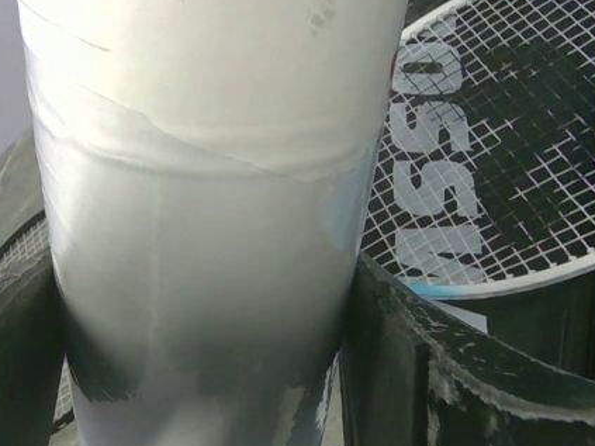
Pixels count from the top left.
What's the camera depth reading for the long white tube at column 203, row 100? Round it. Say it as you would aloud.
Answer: nine centimetres
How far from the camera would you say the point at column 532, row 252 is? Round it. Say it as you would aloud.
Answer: thirty-two centimetres
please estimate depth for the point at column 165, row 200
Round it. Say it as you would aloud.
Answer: nine centimetres
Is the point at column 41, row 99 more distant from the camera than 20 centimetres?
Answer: no
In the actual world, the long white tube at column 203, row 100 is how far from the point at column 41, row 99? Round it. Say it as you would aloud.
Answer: three centimetres
